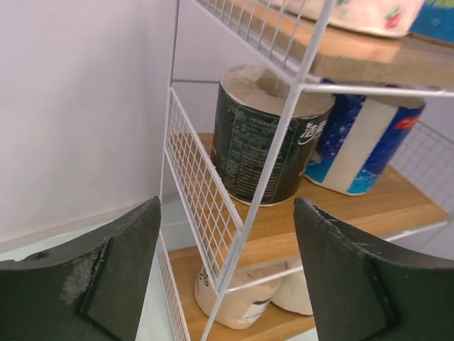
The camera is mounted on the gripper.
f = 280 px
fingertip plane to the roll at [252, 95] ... 10.9 centimetres.
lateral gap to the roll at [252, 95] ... Right: 2.1 centimetres.
